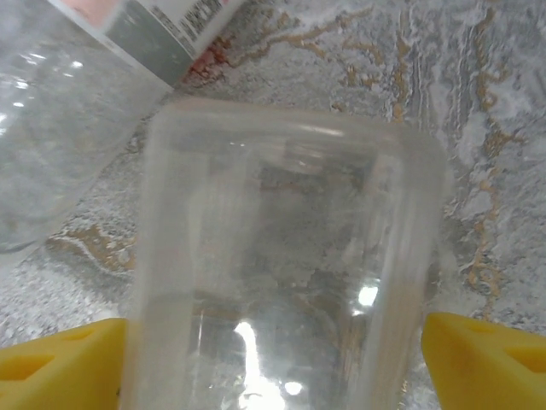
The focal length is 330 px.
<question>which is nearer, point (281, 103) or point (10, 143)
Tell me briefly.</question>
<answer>Closer: point (10, 143)</answer>
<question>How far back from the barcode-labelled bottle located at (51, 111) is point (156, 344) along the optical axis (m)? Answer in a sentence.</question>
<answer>I'd say 0.045 m.</answer>
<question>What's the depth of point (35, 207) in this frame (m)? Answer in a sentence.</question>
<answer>Point (35, 207) sits about 0.102 m away.</answer>
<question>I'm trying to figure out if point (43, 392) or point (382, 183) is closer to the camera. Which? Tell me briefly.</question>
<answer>Closer: point (43, 392)</answer>
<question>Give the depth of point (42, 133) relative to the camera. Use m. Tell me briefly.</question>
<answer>About 0.088 m from the camera.</answer>
